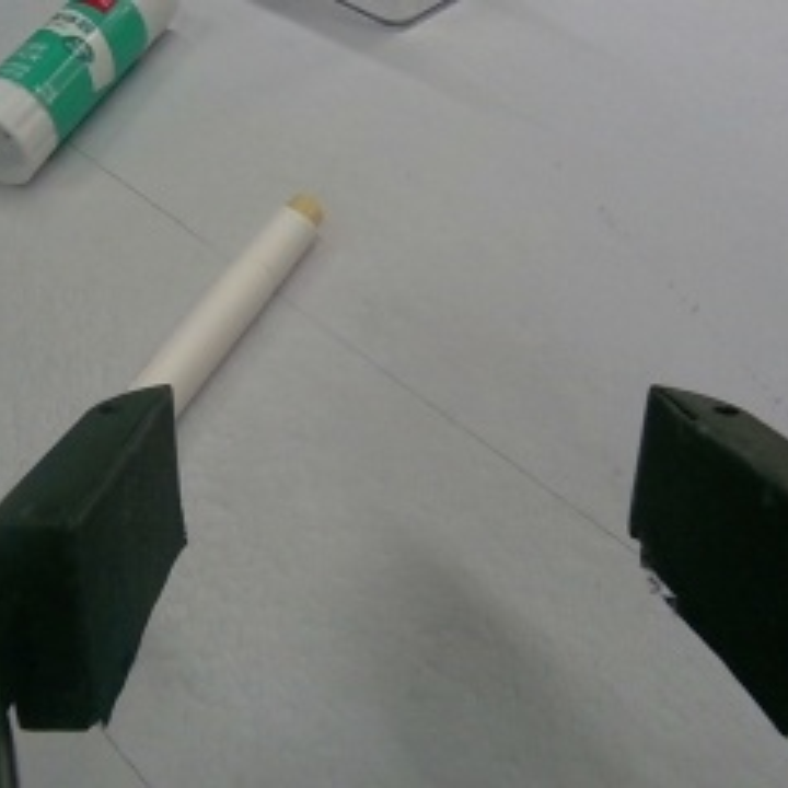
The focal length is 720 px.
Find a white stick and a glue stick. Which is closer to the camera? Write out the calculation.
White stick: pixel (182, 366), depth: about 15.6 cm
Glue stick: pixel (27, 106), depth: about 19.3 cm
Depths: 15.6 < 19.3
Closer to the camera: white stick
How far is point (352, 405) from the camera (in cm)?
16.4
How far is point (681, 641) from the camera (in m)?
0.136
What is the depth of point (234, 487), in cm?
15.2
